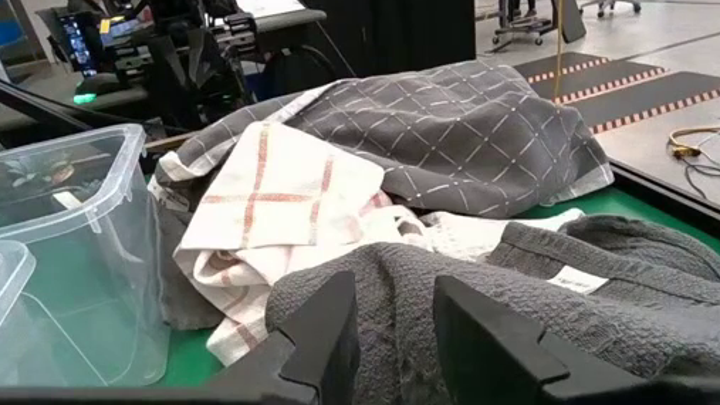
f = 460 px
Looking at the spot at pixel 270,249 and the spot at pixel 531,166, the one further back is the spot at pixel 531,166.
Looking at the spot at pixel 227,178 and the spot at pixel 544,58, the one further back is the spot at pixel 544,58.
Looking at the spot at pixel 395,142 and the spot at pixel 699,137, the one further back is the spot at pixel 699,137.
The distance from the spot at pixel 531,166 to the spot at pixel 270,249 is 23.1 cm.
